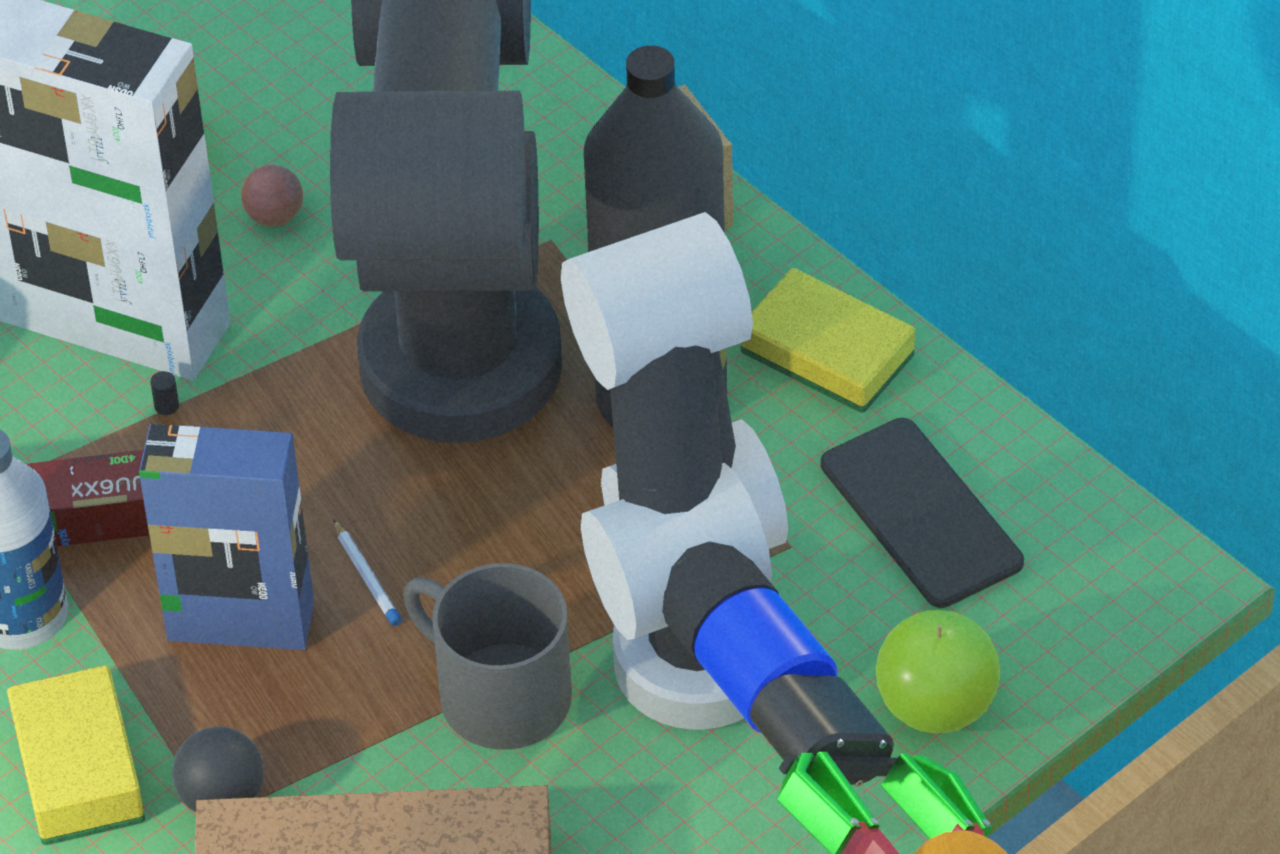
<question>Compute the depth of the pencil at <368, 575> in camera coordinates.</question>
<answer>Around 10 ft.</answer>
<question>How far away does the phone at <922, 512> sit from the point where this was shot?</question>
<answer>Around 10 ft.</answer>
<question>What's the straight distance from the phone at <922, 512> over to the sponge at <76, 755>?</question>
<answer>Around 2 ft.</answer>
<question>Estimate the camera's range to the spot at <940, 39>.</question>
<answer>Around 11 ft.</answer>
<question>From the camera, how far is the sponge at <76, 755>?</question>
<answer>Around 9 ft.</answer>
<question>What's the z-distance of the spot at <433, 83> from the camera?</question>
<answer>Around 9 ft.</answer>
